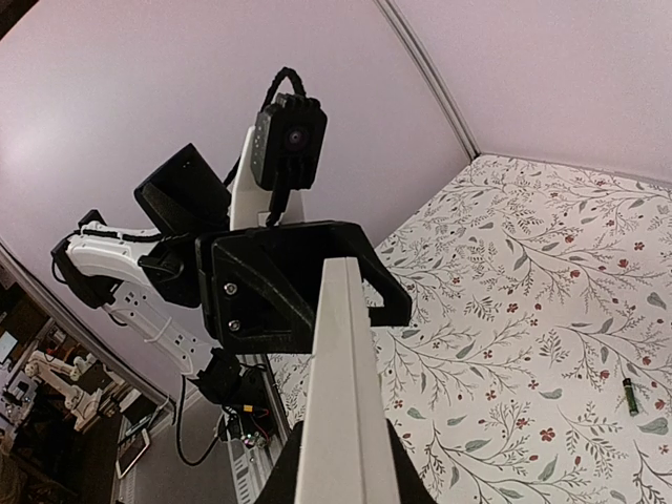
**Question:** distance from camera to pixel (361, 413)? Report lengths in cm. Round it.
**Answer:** 7cm

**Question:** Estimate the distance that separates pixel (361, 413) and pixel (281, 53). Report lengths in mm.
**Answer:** 759mm

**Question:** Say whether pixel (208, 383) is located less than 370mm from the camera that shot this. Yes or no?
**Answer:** no

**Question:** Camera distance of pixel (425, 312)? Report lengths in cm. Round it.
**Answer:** 57cm

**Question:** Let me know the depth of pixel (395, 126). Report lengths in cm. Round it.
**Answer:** 81cm

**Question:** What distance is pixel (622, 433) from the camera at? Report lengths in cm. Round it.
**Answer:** 25cm

